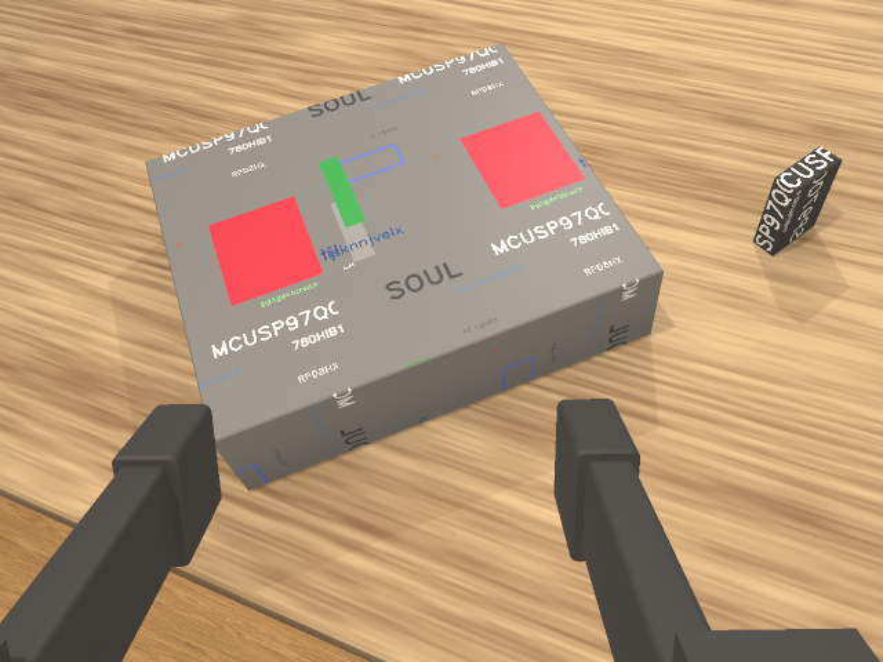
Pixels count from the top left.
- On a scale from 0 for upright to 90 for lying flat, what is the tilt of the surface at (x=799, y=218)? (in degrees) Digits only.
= 0
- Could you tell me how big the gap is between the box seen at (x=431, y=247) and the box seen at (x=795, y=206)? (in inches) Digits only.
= 3.2
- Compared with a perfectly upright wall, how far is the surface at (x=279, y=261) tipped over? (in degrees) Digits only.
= 90
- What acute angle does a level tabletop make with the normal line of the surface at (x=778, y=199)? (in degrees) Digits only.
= 0
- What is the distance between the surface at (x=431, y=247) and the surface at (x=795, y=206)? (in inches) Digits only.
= 7.4
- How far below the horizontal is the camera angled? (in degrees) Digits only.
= 56
